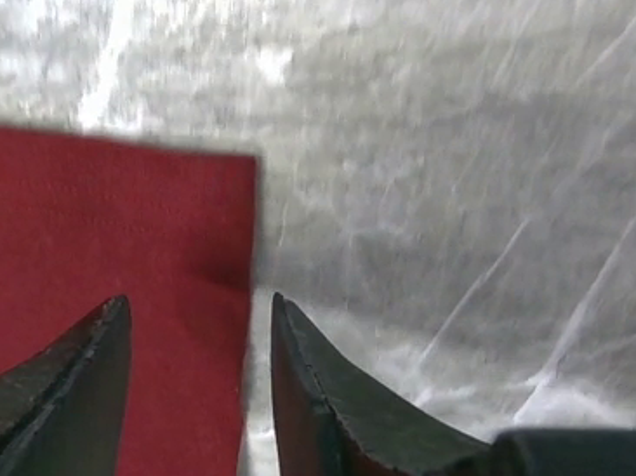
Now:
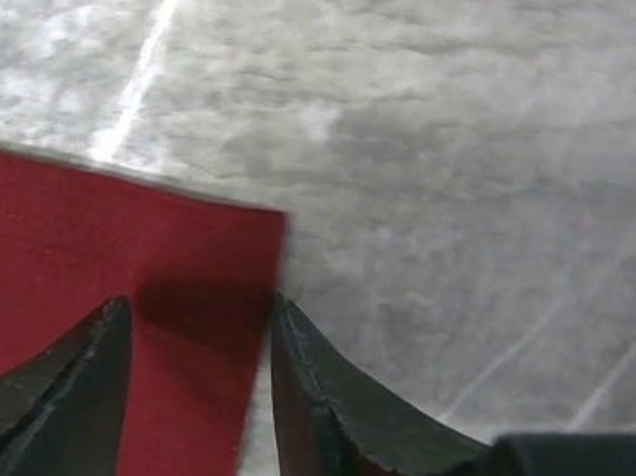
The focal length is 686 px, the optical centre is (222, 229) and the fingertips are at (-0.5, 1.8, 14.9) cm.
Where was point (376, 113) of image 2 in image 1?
[325, 50]
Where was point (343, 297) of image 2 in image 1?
[319, 233]
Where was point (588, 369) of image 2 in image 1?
[567, 284]
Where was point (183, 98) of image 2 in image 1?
[152, 57]
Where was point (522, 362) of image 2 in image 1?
[499, 283]
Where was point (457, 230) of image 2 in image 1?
[417, 155]
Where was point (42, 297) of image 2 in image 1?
[53, 258]
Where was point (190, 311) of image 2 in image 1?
[183, 259]
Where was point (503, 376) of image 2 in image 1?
[482, 299]
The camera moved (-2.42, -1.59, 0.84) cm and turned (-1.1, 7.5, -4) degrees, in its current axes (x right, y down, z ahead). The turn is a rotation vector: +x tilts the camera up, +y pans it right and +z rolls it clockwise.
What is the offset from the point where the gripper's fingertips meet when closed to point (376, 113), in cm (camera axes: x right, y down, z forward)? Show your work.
Match in image 1: (325, 50)
Lens distortion: small
With the camera's turn undone = (325, 50) rotated by (1.1, -7.5, 4) degrees = (247, 43)
Shift in x = 247 - 376 = -129 px
Pixels from centre = 247 - 222 = 25 px
Depth = (focal length * move right - pixels from centre * move ahead) / shift = (686 * (-2.42) - 25 * 0.84) / (-129) = (-1660.12 - 21) / (-129) = -1681.12 / (-129) = 13.0 cm
Right of the camera = (x - centre x) * depth / focal length = (376 - 222) * 13.0 / 686 = 2.9 cm
Down from the camera = (y - centre y) * depth / focal length = (113 - 229) * 13.0 / 686 = -2.2 cm
Offset = (right, down, depth) - fingertips = (2.9, -2.2, 13.0) - (-0.5, 1.8, 14.9) = (3.4, -4.0, -1.9) cm
Would the fingertips close on that exact spot? no
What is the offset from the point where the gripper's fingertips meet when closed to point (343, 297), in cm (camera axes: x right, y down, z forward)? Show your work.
Match in image 1: (319, 233)
Lens distortion: small
With the camera's turn undone = (319, 233) rotated by (1.1, -7.5, 4) degrees = (229, 223)
Shift in x = 229 - 343 = -114 px
Pixels from centre = 229 - 222 = 7 px
Depth = (focal length * move right - pixels from centre * move ahead) / shift = (686 * (-2.42) - 7 * 0.84) / (-114) = (-1660.12 - 5.88) / (-114) = -1666 / (-114) = 14.6 cm
Right of the camera = (x - centre x) * depth / focal length = (343 - 222) * 14.6 / 686 = 2.6 cm
Down from the camera = (y - centre y) * depth / focal length = (297 - 229) * 14.6 / 686 = 1.4 cm
Offset = (right, down, depth) - fingertips = (2.6, 1.4, 14.6) - (-0.5, 1.8, 14.9) = (3.1, -0.4, -0.3) cm
Would the fingertips close on that exact spot? maybe
